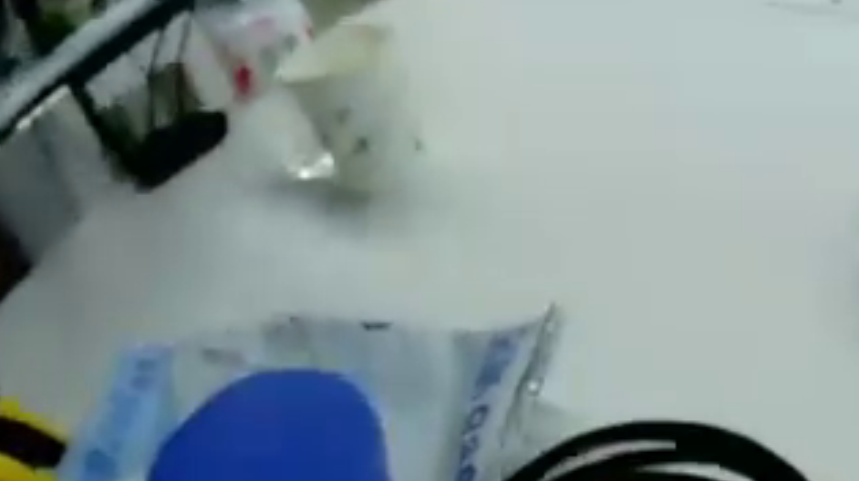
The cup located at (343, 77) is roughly 1.9 inches across.
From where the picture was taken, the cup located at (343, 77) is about 9.7 inches away.
